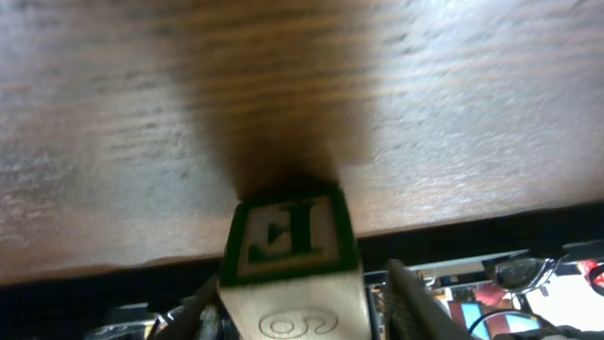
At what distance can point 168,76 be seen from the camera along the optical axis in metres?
0.039

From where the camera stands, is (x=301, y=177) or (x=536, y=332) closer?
(x=301, y=177)

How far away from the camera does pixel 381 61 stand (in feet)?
0.134

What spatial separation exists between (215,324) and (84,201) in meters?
0.042

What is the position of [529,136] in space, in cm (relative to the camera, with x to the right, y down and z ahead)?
(5.1, -0.8, 7.0)

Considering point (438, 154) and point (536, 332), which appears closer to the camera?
point (438, 154)

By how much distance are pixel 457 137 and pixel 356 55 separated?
0.124 ft

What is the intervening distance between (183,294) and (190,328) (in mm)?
136

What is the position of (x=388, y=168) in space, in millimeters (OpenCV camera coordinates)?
(21, 0, 79)

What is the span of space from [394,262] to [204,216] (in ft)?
0.191

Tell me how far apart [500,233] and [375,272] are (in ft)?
0.252

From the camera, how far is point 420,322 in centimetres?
6.2

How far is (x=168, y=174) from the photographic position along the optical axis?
0.066m

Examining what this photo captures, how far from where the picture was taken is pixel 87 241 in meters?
0.110

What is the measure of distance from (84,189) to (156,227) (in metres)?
0.039

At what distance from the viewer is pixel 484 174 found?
93mm

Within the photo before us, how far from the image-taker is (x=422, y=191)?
0.102 metres

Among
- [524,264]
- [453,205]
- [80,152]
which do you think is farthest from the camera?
[524,264]

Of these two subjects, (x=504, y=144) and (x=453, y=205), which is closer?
(x=504, y=144)

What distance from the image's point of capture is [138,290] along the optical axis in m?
0.185

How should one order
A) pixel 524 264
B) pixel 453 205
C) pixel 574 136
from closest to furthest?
pixel 574 136 < pixel 453 205 < pixel 524 264

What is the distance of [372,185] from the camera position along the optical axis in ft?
0.293

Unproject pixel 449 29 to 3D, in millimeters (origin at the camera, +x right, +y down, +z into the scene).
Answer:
(17, -16, 37)
